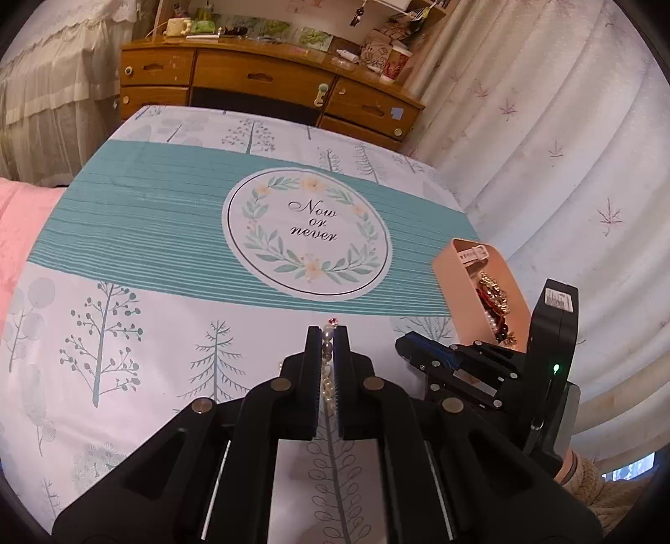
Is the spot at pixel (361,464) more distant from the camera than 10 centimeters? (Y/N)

Y

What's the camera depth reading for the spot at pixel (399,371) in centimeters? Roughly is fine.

22 centimeters

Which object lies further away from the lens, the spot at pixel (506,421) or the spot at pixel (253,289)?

the spot at pixel (253,289)

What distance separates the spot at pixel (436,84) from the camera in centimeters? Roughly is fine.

76 centimeters

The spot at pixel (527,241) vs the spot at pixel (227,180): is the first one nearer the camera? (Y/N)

N

